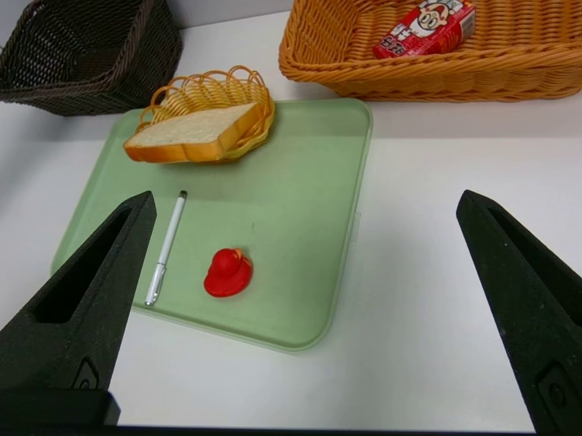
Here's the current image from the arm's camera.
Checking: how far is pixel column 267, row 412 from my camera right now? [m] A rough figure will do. 0.33 m or so.
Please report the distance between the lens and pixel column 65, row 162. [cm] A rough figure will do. Roughly 59 cm.
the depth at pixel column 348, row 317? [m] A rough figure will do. That's 0.34 m.
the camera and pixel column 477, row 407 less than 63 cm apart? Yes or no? yes
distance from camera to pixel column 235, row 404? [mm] Somewhere near 346 mm.
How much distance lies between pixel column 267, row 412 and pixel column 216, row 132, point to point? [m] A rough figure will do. Close to 0.26 m.
